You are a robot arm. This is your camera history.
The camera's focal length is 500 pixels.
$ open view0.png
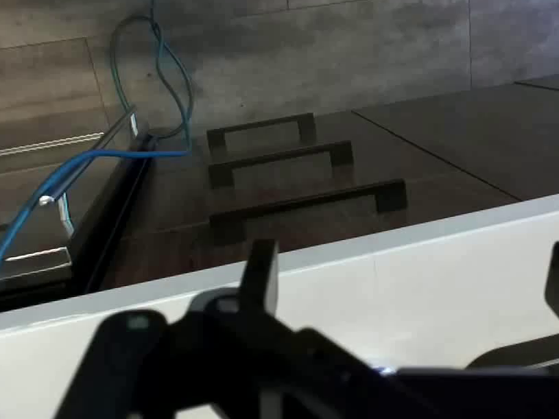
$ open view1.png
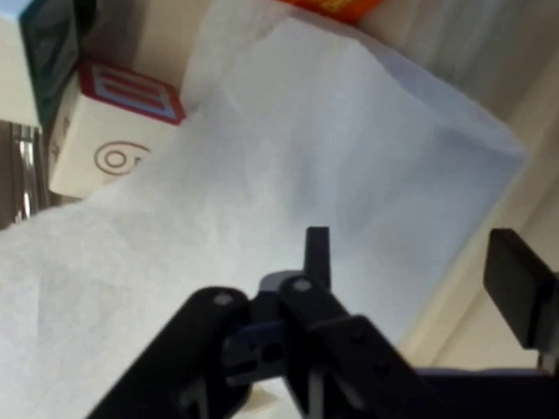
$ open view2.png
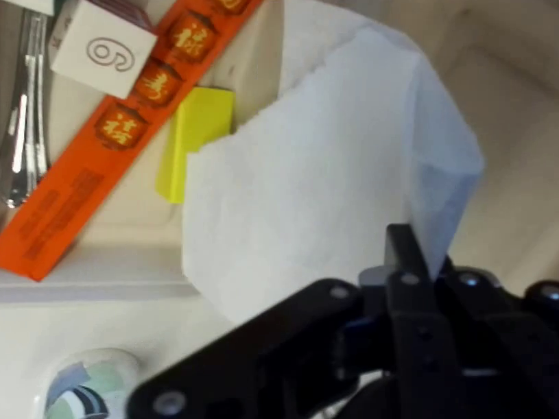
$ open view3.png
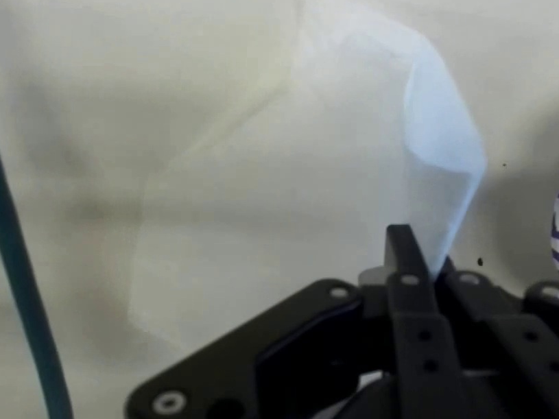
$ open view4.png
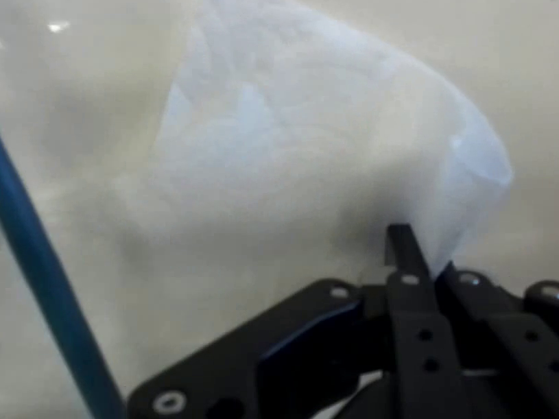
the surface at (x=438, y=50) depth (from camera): 15.1 centimetres
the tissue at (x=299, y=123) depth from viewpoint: 15.3 centimetres
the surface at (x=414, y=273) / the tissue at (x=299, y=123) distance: 5.7 centimetres
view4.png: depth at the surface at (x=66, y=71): 14.6 centimetres
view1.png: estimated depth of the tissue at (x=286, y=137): 15.8 centimetres
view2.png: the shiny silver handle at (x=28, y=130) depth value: 23.8 centimetres
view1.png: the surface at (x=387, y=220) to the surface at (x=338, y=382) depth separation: 6.7 centimetres
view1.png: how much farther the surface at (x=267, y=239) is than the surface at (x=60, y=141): 3.7 centimetres
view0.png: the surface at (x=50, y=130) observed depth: 122.0 centimetres
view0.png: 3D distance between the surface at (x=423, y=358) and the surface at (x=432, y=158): 36.5 centimetres
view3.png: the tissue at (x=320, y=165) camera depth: 22.5 centimetres
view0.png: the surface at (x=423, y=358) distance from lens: 49.4 centimetres
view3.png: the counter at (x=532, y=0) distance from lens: 19.0 centimetres
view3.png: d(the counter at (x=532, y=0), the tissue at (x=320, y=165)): 10.7 centimetres
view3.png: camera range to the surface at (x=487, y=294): 11.8 centimetres
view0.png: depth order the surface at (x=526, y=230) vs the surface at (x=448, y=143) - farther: The surface at (x=448, y=143)
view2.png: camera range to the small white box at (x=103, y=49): 19.7 centimetres
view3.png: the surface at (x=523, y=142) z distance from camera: 22.3 centimetres
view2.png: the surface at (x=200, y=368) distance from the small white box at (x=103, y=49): 14.6 centimetres
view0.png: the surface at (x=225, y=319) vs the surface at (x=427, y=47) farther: The surface at (x=427, y=47)
